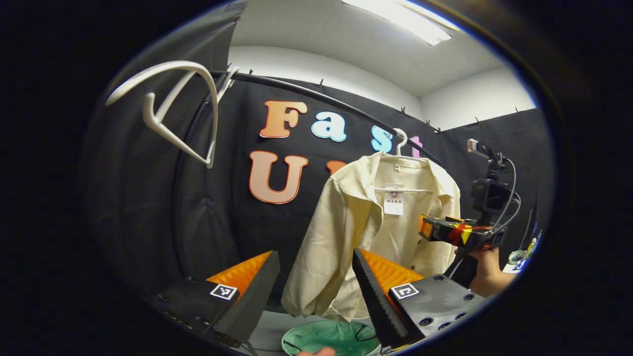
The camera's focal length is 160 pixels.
Operator: Compare the depth of pixel 205,253 and the black rail at 316,96; which is closer to the camera?
Robot: The black rail at 316,96.
Operator: Which is the more faraway one, the cream shirt at 366,237 or pixel 447,134?
Robot: Pixel 447,134.
Operator: Find the distance between the black rail at 316,96 and the cream shirt at 366,237. Measure in mm.
Robot: 365mm.
